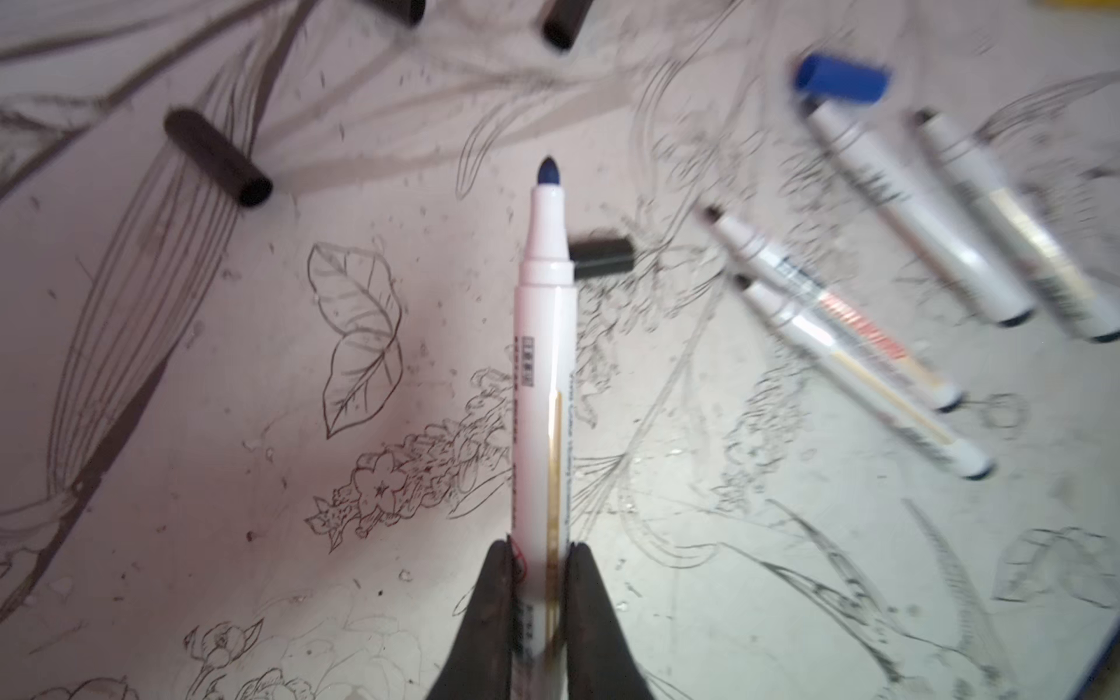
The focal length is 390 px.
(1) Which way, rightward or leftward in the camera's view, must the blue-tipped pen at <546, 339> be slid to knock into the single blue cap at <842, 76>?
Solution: Rightward.
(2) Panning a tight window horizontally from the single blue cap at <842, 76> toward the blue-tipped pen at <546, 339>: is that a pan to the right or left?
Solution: Left.
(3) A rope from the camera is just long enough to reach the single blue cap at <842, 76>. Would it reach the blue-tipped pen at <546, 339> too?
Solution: Yes.
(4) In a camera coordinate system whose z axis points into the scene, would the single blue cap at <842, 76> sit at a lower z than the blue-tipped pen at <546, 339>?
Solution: No.
